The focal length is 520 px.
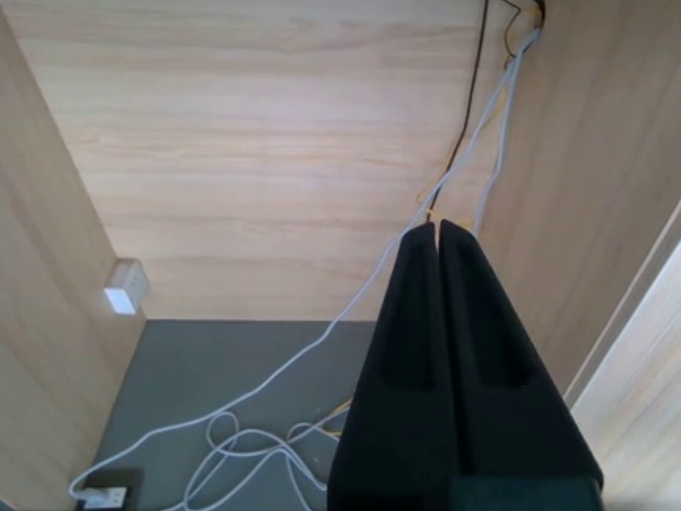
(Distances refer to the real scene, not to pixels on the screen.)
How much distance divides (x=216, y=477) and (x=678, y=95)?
0.996 meters

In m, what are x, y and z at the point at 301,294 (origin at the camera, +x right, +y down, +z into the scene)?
(-0.085, 0.091, 1.200)

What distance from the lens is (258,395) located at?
114.3 cm

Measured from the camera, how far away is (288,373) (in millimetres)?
1171

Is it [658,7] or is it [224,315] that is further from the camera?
[224,315]

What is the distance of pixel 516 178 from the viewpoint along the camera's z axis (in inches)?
30.31

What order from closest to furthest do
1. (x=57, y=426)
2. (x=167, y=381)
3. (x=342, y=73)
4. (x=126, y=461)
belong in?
(x=342, y=73) < (x=57, y=426) < (x=126, y=461) < (x=167, y=381)

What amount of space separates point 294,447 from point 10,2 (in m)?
0.868

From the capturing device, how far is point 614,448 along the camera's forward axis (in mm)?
631

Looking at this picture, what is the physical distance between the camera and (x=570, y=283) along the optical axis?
0.561 m

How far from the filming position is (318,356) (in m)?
1.193

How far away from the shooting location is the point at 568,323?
0.562 m

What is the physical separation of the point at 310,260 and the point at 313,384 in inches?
10.70

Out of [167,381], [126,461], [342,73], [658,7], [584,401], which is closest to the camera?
[658,7]

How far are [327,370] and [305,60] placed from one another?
0.659m

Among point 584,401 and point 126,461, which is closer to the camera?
point 584,401

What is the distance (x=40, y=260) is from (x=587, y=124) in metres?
0.837

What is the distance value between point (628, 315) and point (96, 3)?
79.3 centimetres

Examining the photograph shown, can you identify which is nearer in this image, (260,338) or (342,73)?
(342,73)

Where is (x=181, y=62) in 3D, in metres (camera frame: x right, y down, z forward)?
(-0.237, -0.291, 0.830)

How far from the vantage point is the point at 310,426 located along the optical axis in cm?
109.1

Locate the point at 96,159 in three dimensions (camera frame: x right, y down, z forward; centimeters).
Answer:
(-41.9, -16.6, 96.9)

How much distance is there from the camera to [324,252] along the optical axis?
1.097 m
